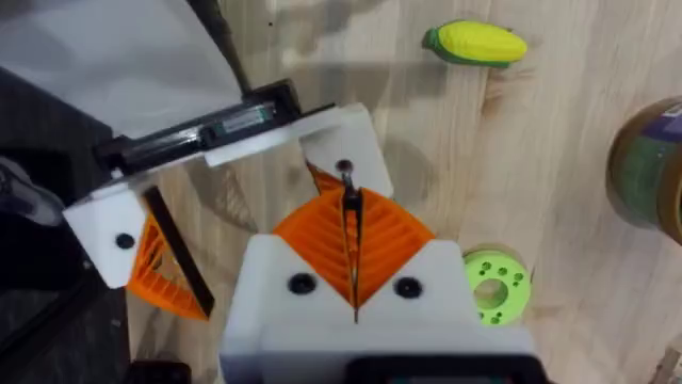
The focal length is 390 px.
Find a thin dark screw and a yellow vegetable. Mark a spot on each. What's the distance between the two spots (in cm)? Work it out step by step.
Thin dark screw: at (344, 168), depth ~ 21.5 cm
Yellow vegetable: at (474, 43), depth ~ 33.6 cm
Difference in the image plane ~ 15.9 cm
Depth difference = 33.6 - 21.5 = 12.1 cm
Total distance = sqrt(difference in the image plane**2 + depth difference**2) = sqrt(15.9**2 + 12.1**2) = 20.0 cm
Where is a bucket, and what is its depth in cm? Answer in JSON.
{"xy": [650, 160], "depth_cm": 34.1}
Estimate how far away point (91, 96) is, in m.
0.143
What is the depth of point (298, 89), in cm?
37.4
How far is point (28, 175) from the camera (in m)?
1.228
